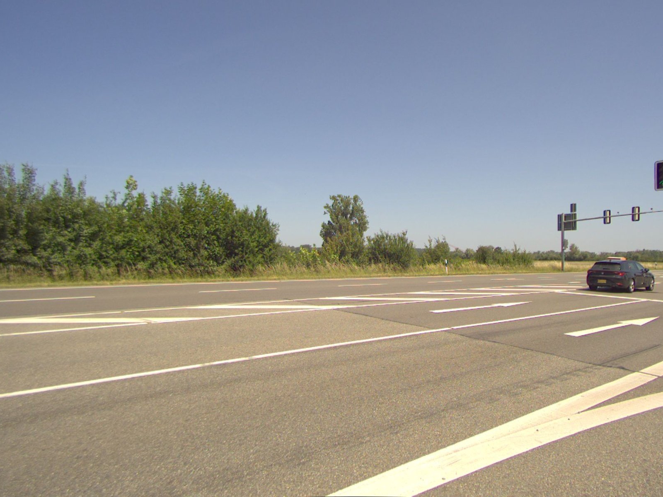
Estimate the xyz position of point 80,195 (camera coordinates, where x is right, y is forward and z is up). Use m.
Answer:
(-12.46, 21.24, 2.53)

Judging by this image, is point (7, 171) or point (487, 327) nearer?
point (487, 327)

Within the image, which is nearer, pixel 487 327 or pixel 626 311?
pixel 487 327

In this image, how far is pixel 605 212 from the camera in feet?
130

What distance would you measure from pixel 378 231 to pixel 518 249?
1974 centimetres

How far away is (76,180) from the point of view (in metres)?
19.3

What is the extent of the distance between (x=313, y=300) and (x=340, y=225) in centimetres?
1981

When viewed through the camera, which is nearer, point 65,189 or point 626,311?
point 626,311

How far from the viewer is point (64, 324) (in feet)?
26.3

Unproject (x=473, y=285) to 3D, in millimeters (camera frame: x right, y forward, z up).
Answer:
(6323, 17759, -1563)

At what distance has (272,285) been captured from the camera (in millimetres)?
15789

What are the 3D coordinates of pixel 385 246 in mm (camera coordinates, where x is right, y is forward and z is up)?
(4032, 30217, 154)

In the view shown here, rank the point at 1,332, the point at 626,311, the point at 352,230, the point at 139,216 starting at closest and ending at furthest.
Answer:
1. the point at 1,332
2. the point at 626,311
3. the point at 139,216
4. the point at 352,230

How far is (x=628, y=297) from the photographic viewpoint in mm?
13899

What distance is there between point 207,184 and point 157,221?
361cm

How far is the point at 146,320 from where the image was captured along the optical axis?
26.9 ft

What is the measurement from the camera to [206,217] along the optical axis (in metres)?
22.0

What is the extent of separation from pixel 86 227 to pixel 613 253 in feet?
260

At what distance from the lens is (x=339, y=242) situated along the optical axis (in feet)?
103

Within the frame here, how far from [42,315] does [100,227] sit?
11259mm

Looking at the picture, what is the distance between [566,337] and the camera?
23.2ft

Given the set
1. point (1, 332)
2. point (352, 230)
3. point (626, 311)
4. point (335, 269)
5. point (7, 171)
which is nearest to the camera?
point (1, 332)

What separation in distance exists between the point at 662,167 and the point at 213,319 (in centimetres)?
2078
